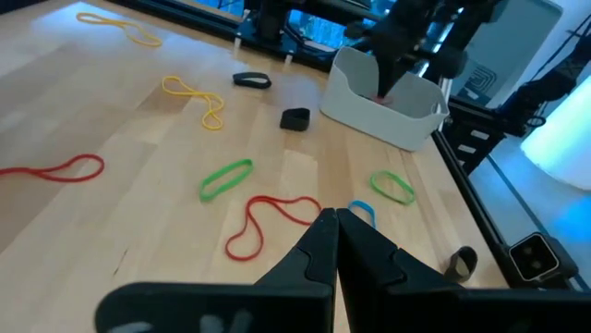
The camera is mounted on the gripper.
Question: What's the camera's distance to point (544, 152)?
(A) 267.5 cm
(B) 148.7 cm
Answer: (A) 267.5 cm

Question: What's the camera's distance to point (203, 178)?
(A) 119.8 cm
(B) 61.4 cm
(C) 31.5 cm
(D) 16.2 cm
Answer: (C) 31.5 cm

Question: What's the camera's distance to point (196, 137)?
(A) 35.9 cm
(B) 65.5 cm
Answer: (A) 35.9 cm

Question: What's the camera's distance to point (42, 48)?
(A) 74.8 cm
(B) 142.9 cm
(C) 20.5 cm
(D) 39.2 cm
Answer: (D) 39.2 cm

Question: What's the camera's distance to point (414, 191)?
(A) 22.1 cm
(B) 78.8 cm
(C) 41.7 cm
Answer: (C) 41.7 cm

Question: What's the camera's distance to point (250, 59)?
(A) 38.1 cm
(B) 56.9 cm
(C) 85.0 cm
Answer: (B) 56.9 cm

